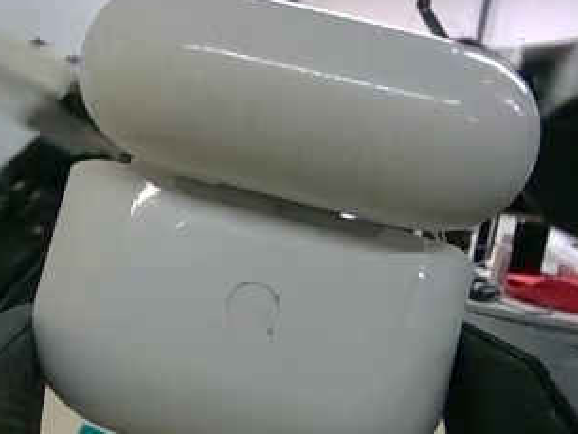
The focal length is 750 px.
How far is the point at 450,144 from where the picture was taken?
0.083m

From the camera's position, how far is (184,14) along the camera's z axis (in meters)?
0.084

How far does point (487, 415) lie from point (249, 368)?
0.027 meters

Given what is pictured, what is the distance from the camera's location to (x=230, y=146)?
85 mm

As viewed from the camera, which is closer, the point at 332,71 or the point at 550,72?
the point at 332,71

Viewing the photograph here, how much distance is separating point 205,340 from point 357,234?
0.022 metres

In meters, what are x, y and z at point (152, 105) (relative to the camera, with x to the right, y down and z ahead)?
(-0.015, -0.012, 0.083)

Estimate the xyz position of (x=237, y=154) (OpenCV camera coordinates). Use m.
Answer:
(-0.006, -0.007, 0.085)

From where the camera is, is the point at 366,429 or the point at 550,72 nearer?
the point at 366,429

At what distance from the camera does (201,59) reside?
0.082 m

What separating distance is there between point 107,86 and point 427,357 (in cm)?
4.8

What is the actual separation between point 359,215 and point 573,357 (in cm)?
2.7

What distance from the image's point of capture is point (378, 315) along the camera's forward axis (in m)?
0.087

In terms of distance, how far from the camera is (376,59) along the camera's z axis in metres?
0.084

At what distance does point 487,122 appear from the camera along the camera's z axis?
0.275 ft

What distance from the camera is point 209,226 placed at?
88mm

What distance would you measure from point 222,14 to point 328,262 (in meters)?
0.030

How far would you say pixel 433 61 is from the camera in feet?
0.281

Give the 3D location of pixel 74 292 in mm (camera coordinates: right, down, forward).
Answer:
(-25, 9, 87)

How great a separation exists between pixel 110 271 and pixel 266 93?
27 millimetres
